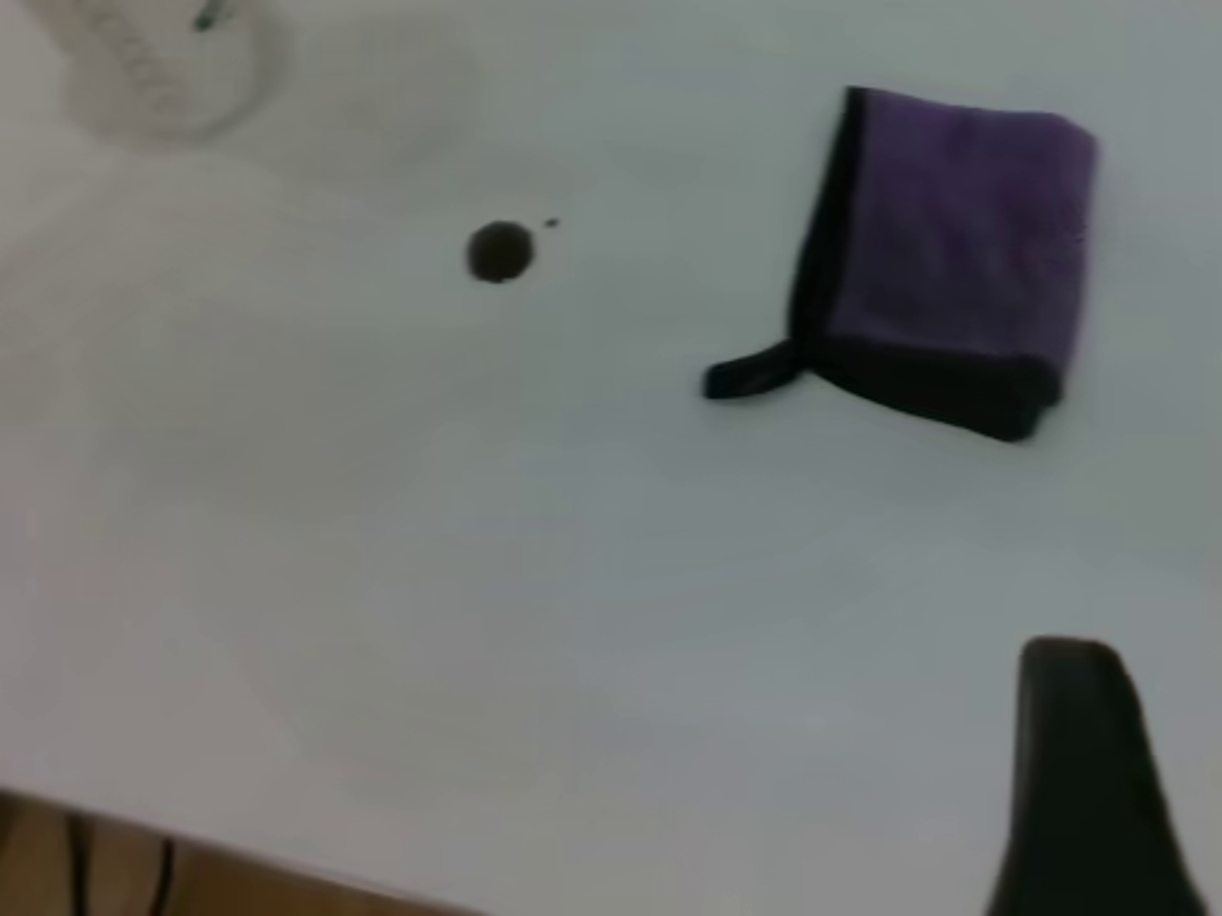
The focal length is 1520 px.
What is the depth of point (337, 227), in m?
0.587
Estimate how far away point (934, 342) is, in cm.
53.5
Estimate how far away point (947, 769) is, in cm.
48.1
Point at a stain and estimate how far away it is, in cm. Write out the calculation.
Position in the image: (498, 249)
Edges: (467, 252), (533, 252)
Size in the image = 533 - 467 = 66 px
True size ≈ 2.5 cm
Distance from the camera = focal length · true size / size in the image = 1520 · 2.5 / 66 = 57.6 cm
